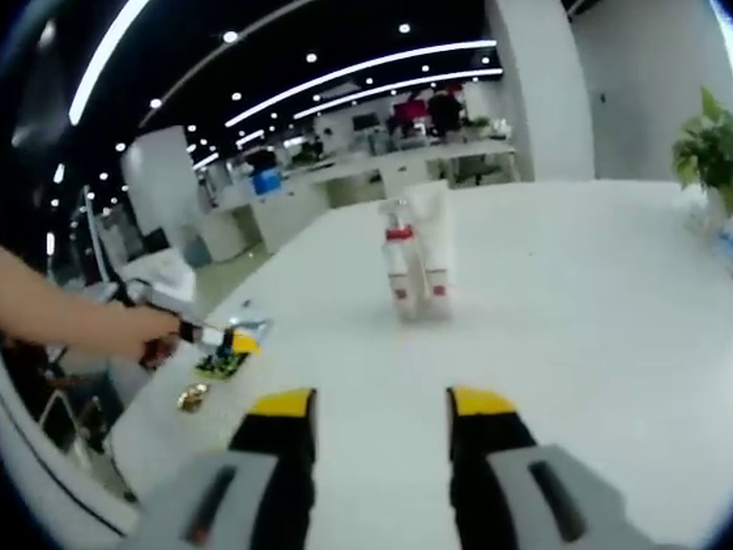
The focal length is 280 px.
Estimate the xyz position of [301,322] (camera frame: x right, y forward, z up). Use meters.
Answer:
(-0.115, 0.467, -0.083)

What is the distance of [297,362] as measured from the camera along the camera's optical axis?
1.238ft

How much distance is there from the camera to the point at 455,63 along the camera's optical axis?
163.86 inches

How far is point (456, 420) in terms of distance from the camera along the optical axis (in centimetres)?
8.0

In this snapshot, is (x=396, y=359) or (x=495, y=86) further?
(x=495, y=86)

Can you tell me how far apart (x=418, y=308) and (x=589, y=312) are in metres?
0.253

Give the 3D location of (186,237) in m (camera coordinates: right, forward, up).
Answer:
(-3.002, 3.801, 0.604)

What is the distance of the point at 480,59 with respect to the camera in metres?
3.984

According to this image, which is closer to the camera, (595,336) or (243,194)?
(595,336)

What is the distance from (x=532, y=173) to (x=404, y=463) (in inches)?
107.66

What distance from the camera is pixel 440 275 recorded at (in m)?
0.344

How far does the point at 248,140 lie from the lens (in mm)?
4861

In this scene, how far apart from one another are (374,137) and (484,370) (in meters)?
5.113

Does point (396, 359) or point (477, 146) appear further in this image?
point (477, 146)

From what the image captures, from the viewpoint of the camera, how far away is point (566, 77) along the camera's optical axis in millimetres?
1467

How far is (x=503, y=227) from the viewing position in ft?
1.896

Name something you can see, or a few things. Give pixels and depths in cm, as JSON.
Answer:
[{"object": "table", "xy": [589, 298], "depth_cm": 30.3}]

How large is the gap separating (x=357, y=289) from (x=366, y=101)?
5457 mm
